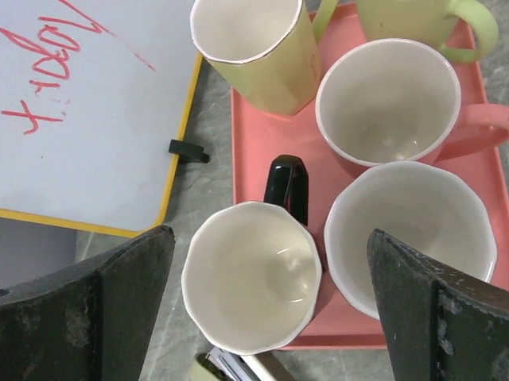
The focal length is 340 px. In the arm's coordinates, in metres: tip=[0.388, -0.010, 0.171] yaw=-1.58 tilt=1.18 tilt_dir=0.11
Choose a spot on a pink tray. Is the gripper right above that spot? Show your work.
Pink tray: pixel (267, 135)
Where the gripper would land: (325, 260)
Offset right in the image ~ -0.052 m
Offset up in the image ~ 0.119 m
Image right, in the arm's axes = (cos(yaw), sin(yaw)) = (cos(-1.58), sin(-1.58)) = (-0.009, -1.000)
Image up, in the arm's axes = (-sin(yaw), cos(yaw)) = (1.000, -0.009)
Move = offset right * image right + offset up * image up = -0.052 * (-0.009, -1.000) + 0.119 * (1.000, -0.009) = (0.119, 0.051) m
Goal = tip + move = (0.388, -0.010) + (0.119, 0.051) = (0.507, 0.041) m
Distance to move = sqrt(0.119**2 + 0.051**2) = 0.129 m
Lined up (within 0.02 m)? 0.129 >= 0.02, so no
